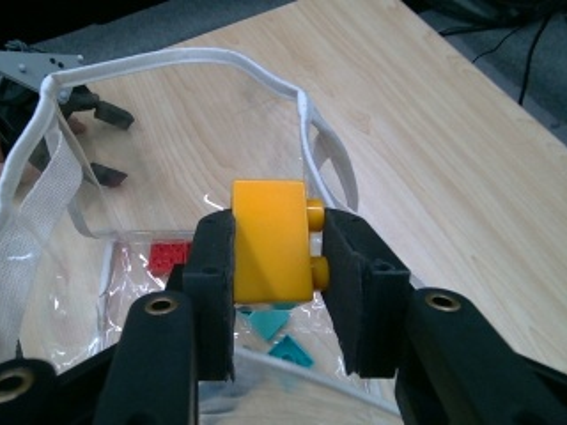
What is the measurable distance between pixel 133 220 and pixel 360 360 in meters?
0.353

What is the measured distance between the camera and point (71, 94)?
14.90 inches

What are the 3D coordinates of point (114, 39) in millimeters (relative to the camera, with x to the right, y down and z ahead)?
(-643, -657, 1401)

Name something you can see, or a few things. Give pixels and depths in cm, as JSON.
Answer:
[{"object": "yellow block", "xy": [273, 239], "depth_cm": 10.0}]

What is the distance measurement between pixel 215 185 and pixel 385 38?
32.0 centimetres

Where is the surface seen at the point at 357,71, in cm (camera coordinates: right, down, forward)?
(9.3, -18.0, 50.3)

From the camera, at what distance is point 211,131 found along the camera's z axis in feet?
1.463

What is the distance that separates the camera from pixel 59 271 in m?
0.357

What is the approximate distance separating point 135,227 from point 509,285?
0.366 meters

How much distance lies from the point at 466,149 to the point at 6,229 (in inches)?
17.53

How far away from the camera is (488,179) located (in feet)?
1.425

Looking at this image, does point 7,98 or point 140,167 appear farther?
point 140,167

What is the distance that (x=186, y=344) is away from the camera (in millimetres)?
58

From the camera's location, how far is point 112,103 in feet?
1.506

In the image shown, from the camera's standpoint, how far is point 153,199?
40.0cm

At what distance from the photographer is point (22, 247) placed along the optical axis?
0.728ft

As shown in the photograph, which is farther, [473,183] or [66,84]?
[473,183]

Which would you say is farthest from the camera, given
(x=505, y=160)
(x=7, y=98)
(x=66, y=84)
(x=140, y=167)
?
(x=505, y=160)
